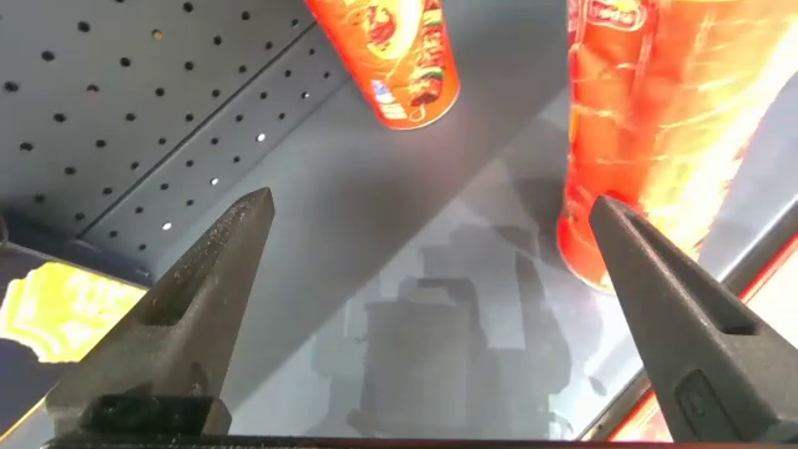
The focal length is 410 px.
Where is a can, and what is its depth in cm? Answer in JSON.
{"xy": [389, 36], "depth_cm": 22.8}
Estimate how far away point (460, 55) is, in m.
0.316
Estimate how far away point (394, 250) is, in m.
0.234
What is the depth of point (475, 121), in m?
0.278
